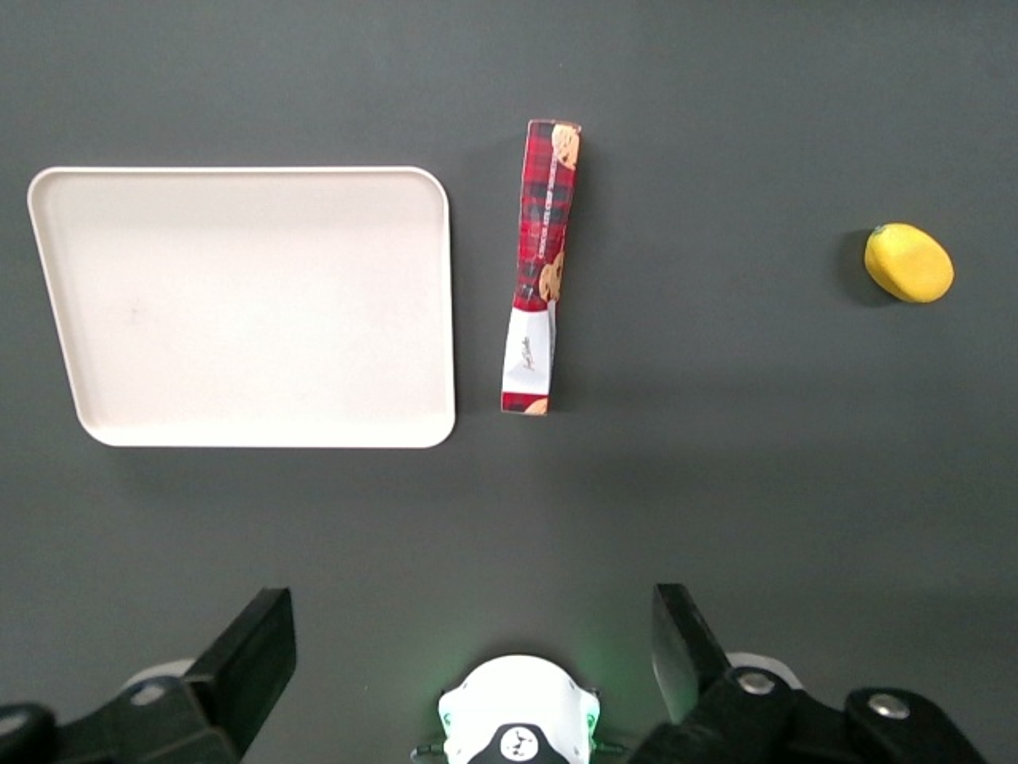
Q: Estimate the camera's range to the box.
A) 1006mm
B) 467mm
A: B
Q: Teleop here, how wide is the tray so I can set the jaws?
A) 140mm
B) 258mm
C) 478mm
A: B
Q: In this picture, how far from the camera is the tray?
A) 561mm
B) 1078mm
A: A
Q: Sanity check: how long is the tray really?
A) 686mm
B) 365mm
C) 2416mm
D) 1287mm
A: B
Q: how far apart the tray at (239,304) and the box at (541,271)
A) 287mm
B) 148mm
A: A
